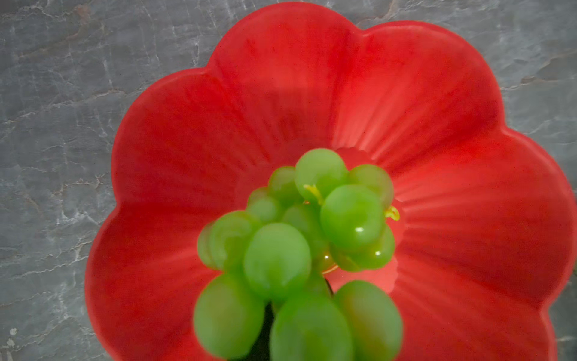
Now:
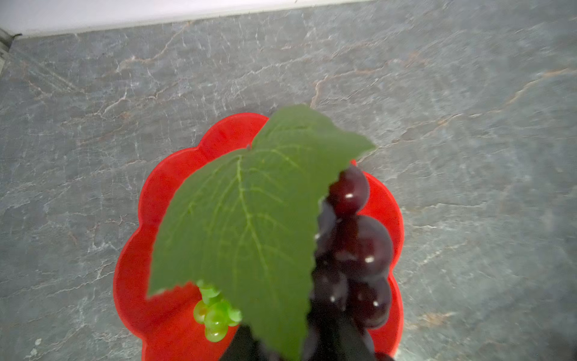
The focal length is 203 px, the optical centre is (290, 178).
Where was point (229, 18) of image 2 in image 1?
out of view
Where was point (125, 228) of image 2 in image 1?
[105, 193]
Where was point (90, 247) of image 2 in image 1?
[60, 217]
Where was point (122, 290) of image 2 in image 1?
[100, 305]
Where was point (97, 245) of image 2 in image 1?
[69, 216]
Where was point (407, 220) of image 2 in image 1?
hidden
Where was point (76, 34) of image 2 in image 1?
out of view
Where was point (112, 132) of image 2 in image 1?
[65, 41]
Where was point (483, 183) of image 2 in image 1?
out of view
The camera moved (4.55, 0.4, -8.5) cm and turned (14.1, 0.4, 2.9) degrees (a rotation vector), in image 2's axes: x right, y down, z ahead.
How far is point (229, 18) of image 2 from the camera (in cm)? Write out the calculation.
Match in image 1: out of view, so can't triangulate
Depth ≈ 32.1 cm
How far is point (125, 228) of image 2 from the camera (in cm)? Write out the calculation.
Match in image 1: (105, 193)
Lens distortion: small
Without the rotation = (105, 193) rotated by (-14.1, -0.4, -2.9) degrees = (94, 256)
Disparity in x = 94 - 125 = -31 px
Pixels from centre = 94 - 290 = -196 px
Depth = (focal length × move right - pixels from centre × move ahead) / disparity = (203 × 4.55 - (-196) × (-8.5)) / (-31) = (923.65 - 1666) / (-31) = -742.35 / (-31) = 23.9 cm
